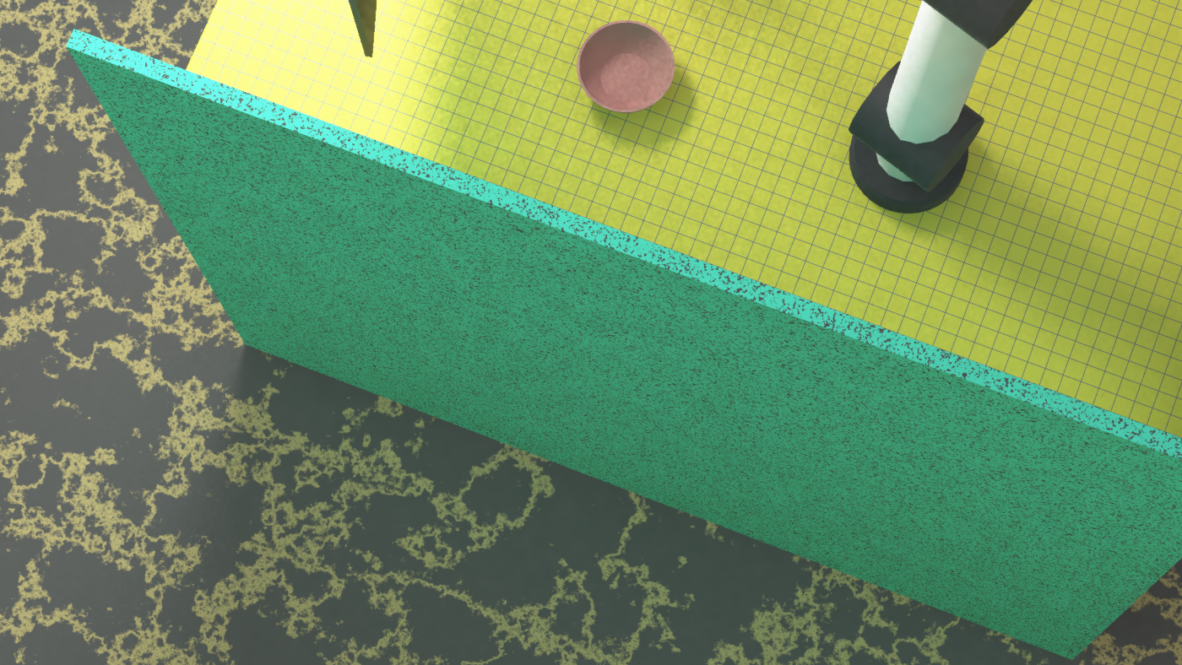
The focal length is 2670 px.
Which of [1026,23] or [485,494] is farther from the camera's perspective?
[485,494]

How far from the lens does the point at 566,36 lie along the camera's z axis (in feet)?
9.999

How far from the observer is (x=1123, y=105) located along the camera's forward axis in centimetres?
300.9

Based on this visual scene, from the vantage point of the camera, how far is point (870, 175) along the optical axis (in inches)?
116.48

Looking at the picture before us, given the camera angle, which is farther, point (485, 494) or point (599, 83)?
point (485, 494)

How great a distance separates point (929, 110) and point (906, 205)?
0.690 feet

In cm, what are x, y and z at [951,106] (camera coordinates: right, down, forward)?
(37.3, -23.4, 276.1)

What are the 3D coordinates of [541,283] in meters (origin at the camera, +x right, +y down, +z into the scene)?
(-0.053, -0.053, 2.840)

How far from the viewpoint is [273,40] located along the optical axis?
10.027 ft

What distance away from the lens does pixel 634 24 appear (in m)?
3.007

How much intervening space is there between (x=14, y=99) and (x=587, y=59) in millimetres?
1244

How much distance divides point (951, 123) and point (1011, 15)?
0.292 m

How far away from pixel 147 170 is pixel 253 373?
2.625ft

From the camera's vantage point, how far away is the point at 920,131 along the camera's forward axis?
9.221 ft

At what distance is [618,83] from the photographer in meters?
3.027

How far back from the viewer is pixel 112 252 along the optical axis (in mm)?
3863

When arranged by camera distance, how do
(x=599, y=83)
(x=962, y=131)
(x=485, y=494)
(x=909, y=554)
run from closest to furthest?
1. (x=962, y=131)
2. (x=599, y=83)
3. (x=909, y=554)
4. (x=485, y=494)

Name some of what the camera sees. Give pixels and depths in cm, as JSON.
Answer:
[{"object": "bowl", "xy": [626, 66], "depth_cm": 303.2}]
